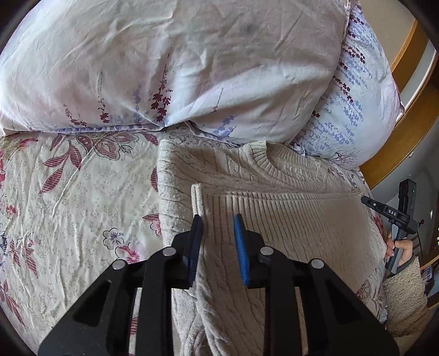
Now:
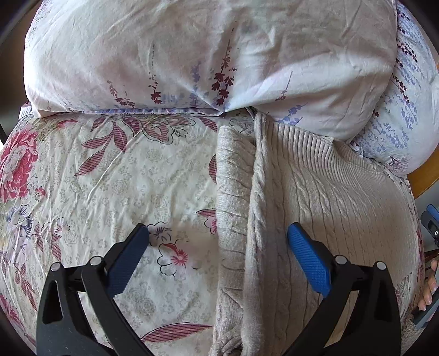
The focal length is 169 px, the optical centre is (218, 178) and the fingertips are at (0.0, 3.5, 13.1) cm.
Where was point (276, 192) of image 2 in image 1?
[213, 195]
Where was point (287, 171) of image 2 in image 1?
[222, 175]
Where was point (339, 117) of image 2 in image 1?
[272, 123]
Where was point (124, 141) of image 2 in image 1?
[79, 159]
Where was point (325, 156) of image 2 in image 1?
[261, 159]
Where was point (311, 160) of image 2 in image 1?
[247, 164]
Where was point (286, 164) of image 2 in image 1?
[221, 169]
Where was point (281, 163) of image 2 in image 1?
[216, 169]
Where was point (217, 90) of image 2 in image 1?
[156, 109]
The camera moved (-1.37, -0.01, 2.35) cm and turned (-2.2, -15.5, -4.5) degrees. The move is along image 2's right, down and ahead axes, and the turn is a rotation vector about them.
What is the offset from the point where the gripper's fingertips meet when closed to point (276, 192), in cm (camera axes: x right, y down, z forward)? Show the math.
Same point in image 1: (213, 195)
Lens distortion: too large to triangulate
Depth ≈ 13.7 cm
Right of the camera ≈ 4.9 cm
Down from the camera ≈ 1.2 cm
From the fingertips = (right, down, depth) - fingertips = (4.9, 1.2, 13.7) - (0.0, 3.5, 13.1) = (4.9, -2.3, 0.6) cm
Between the fingers? no
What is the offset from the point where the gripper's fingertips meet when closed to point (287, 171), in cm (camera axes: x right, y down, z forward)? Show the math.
Same point in image 1: (222, 175)
Lens distortion: too large to triangulate
Depth ≈ 15.7 cm
Right of the camera ≈ 6.8 cm
Down from the camera ≈ -0.8 cm
From the fingertips = (right, down, depth) - fingertips = (6.8, -0.8, 15.7) - (0.0, 3.5, 13.1) = (6.8, -4.3, 2.6) cm
Between the fingers? no
